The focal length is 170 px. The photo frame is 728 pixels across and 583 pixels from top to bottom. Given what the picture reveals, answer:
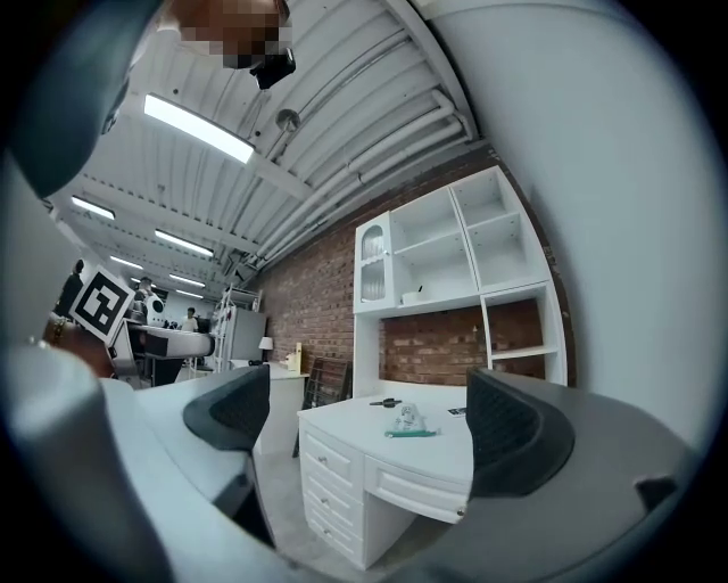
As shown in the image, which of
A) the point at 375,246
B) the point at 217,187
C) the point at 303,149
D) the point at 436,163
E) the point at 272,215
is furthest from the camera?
the point at 272,215

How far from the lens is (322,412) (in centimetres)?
67.2

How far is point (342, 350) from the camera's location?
146.6 cm

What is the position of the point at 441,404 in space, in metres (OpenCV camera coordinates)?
(0.393, 0.582, 0.716)

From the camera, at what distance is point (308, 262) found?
2.263 meters

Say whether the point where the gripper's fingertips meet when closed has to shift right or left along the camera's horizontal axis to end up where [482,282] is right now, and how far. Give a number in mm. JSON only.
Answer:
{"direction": "right", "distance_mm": 659}

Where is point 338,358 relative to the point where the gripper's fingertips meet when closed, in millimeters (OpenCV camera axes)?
(-216, 578, 1370)

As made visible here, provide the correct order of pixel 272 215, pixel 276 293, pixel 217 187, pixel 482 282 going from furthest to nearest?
pixel 276 293, pixel 272 215, pixel 217 187, pixel 482 282

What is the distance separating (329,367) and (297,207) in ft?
7.165

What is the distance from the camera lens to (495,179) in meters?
0.710

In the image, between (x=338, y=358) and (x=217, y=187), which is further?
(x=217, y=187)

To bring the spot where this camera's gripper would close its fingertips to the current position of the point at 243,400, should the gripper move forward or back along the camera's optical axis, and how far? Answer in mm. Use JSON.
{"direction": "back", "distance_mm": 51}

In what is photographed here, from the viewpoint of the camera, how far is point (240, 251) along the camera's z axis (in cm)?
333.5

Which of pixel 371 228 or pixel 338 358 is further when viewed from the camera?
pixel 338 358

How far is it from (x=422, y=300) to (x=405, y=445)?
639 millimetres

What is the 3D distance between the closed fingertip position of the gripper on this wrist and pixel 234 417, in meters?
0.073

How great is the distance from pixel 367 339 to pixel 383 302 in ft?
1.039

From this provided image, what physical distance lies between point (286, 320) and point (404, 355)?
1804 millimetres

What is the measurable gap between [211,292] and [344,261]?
479.7 cm

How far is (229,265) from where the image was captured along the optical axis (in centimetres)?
331.9

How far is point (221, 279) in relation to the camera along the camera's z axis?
3926 millimetres

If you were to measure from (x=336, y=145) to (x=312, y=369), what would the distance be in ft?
7.345

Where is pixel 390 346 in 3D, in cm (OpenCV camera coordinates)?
(19.6, 41.6, 117.3)

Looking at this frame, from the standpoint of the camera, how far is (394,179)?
1.504 m

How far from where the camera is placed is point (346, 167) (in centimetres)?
136.6

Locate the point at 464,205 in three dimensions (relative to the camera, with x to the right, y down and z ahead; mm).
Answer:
(637, -519, 926)

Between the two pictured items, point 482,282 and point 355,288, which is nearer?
point 482,282
